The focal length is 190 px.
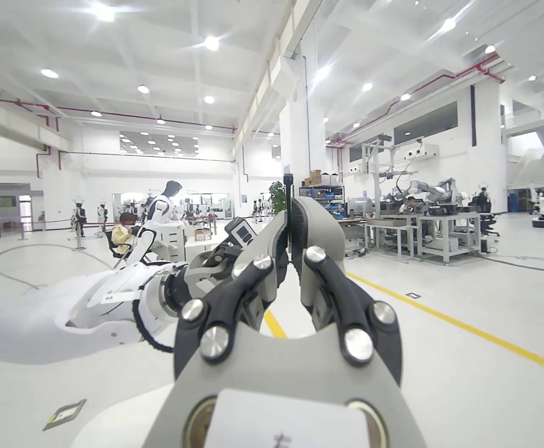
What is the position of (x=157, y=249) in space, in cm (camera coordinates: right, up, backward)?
(-206.9, -62.9, -298.7)

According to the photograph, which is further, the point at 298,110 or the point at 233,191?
the point at 233,191

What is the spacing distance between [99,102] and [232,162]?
6.058 m

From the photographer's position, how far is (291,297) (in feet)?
7.565

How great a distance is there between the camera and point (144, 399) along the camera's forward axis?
454mm

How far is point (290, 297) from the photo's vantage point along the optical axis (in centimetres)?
230.6

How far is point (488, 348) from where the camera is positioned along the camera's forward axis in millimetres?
1410

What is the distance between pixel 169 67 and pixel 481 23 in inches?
438.95

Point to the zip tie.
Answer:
[289, 182]

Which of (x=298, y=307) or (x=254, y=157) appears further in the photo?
(x=254, y=157)

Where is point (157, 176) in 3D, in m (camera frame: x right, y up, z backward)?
(-6.015, 1.536, -8.711)

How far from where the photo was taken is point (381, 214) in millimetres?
4322

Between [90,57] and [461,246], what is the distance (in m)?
12.196

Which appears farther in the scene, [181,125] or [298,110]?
[181,125]

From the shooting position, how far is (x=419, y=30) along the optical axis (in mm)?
6545

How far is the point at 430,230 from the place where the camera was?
367.1 cm

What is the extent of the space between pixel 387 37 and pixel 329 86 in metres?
2.482

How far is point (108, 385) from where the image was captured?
4.198 feet
